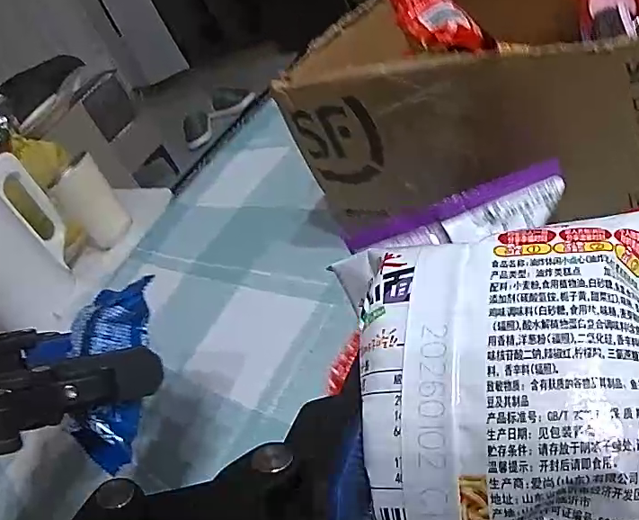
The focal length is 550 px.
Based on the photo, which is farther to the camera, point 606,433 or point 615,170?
point 615,170

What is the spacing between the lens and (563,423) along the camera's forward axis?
0.078 metres

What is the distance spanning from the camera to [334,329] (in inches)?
12.66

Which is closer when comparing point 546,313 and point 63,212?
point 546,313

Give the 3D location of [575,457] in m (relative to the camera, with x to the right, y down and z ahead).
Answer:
(0.038, 0.032, 0.076)

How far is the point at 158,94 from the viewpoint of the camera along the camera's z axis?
347.7cm

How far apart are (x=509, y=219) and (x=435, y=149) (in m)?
0.067

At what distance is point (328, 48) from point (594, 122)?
0.192 meters

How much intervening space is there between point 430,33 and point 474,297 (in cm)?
25.8

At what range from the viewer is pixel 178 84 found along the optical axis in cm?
334.4

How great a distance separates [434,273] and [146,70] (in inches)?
154.49

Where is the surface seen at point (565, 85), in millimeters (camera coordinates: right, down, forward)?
(98, -71, 201)

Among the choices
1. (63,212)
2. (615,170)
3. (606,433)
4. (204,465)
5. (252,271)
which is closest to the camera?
(606,433)

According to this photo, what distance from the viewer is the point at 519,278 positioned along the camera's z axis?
0.091m

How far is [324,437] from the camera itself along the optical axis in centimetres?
9.2

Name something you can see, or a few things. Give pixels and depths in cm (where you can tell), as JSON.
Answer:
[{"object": "blue wrapper", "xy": [113, 326]}, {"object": "white noodle-snack bag", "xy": [525, 387], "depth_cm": 8.2}]

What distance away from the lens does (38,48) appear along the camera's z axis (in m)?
3.262

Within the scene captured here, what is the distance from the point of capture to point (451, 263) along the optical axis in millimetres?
98
